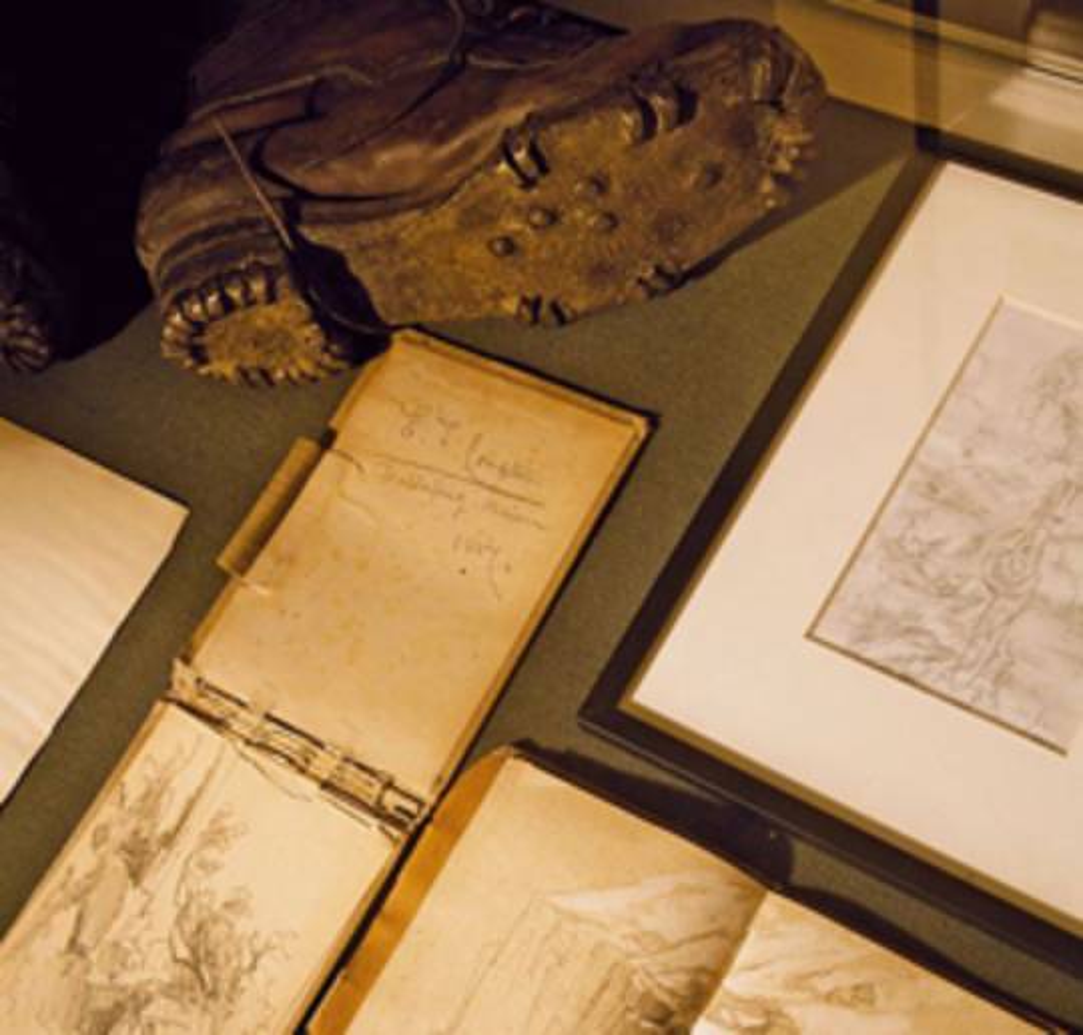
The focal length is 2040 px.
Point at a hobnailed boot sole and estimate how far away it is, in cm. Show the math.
Location: (512, 223)
Edges: (163, 343), (819, 97)
Size in pixels = √((819 - 163)² + (343 - 97)²) = 701 px
True size ≈ 26.5 cm
Distance = focal length × true size / size in pixels = 2040 × 26.5 / 701 = 77.1 cm
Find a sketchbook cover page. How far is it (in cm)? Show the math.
Location: (418, 558)
Edges: (293, 723), (546, 382)
Size in pixels = √((546 - 293)² + (723 - 382)²) = 425 px
True size ≈ 16.7 cm
Distance = focal length × true size / size in pixels = 2040 × 16.7 / 425 = 80.2 cm
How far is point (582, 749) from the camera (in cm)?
77.1
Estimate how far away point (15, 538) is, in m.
0.85
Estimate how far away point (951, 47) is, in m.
0.79
